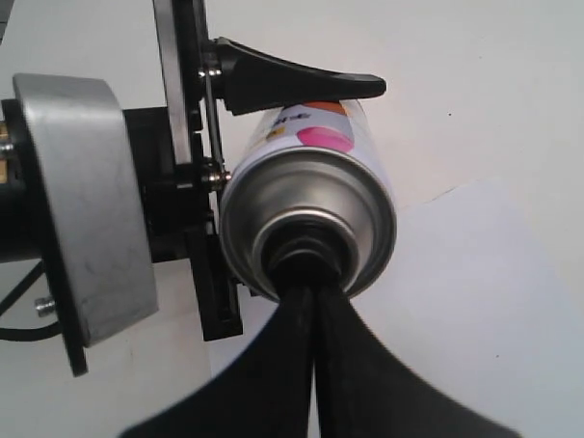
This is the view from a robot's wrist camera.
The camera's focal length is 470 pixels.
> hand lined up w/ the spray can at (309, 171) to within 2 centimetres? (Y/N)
N
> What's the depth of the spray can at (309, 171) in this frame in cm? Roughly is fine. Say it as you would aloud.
Fifteen centimetres
